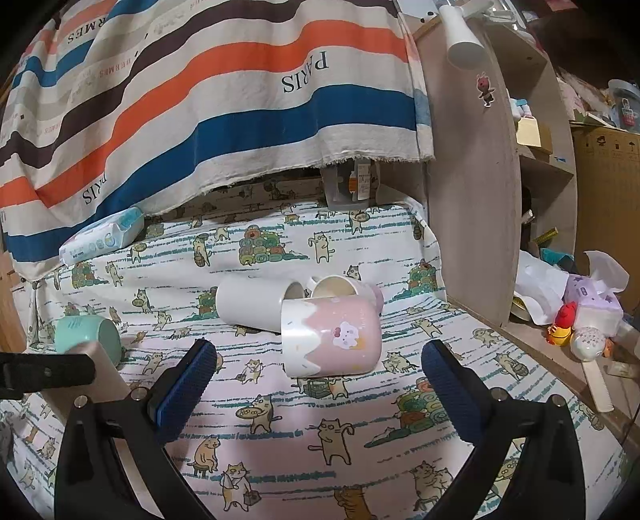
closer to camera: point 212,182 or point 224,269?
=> point 212,182
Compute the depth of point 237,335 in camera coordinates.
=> 34.3 cm
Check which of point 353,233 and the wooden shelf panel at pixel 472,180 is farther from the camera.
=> point 353,233
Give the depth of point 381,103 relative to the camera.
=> 29.9 cm
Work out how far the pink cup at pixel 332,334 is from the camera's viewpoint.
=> 21.4 cm
